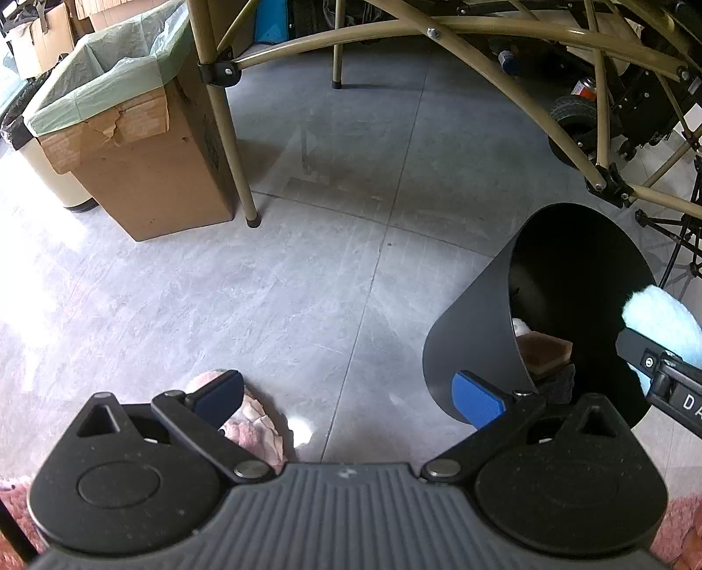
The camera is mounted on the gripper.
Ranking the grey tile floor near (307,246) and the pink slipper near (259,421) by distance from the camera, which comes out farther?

the grey tile floor

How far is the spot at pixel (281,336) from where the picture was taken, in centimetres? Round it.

around 48 centimetres

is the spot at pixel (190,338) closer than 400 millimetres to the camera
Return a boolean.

false

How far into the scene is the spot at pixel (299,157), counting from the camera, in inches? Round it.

around 24 inches

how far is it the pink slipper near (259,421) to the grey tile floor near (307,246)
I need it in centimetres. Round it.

around 29 centimetres

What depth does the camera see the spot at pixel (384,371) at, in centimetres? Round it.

around 47 centimetres

